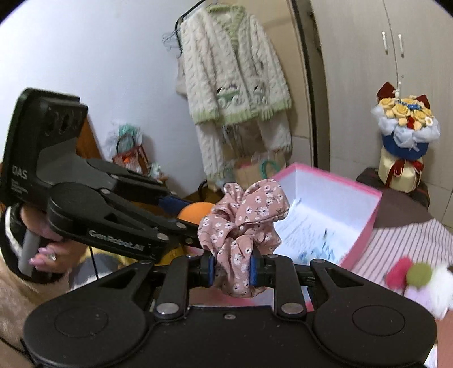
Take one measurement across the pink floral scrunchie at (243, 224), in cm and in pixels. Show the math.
Actual span ≈ 5.4 cm
Edges: (202, 219), (277, 247)
Apparent span = √((277 - 202)² + (247 - 219)²) = 80 px
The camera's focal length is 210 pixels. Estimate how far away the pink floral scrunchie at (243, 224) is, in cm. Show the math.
Distance from the camera = focal length × actual span / apparent span = 210 × 5.4 / 80 = 14.2 cm
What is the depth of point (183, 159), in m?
1.610
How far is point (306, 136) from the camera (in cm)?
118.3
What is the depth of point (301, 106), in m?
1.092
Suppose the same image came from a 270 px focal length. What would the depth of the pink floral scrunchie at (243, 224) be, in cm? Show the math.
Distance from the camera = focal length × actual span / apparent span = 270 × 5.4 / 80 = 18.2 cm
